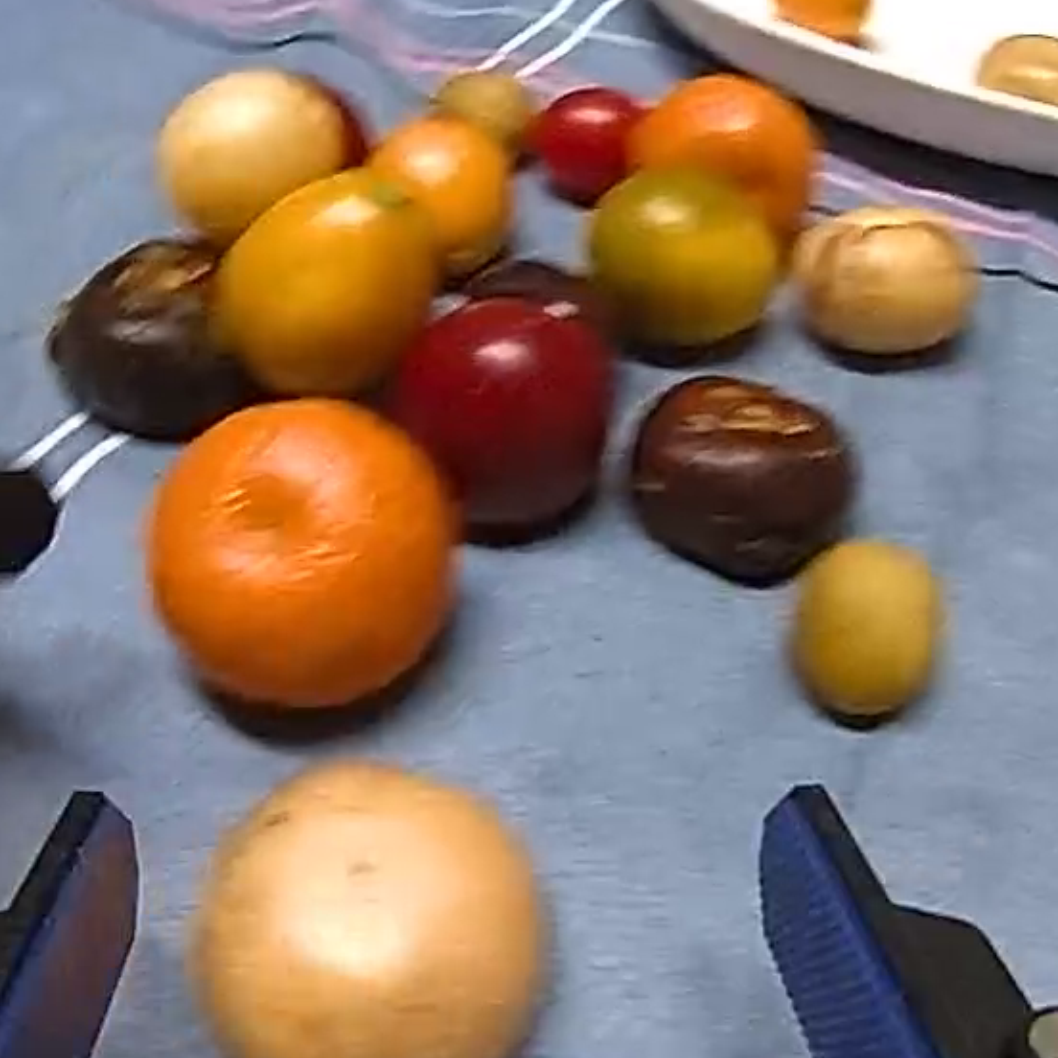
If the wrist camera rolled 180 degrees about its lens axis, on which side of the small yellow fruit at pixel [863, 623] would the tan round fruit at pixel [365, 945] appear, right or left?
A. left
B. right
B
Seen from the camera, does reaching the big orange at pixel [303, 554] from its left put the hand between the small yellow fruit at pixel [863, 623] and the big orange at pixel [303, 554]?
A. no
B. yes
A
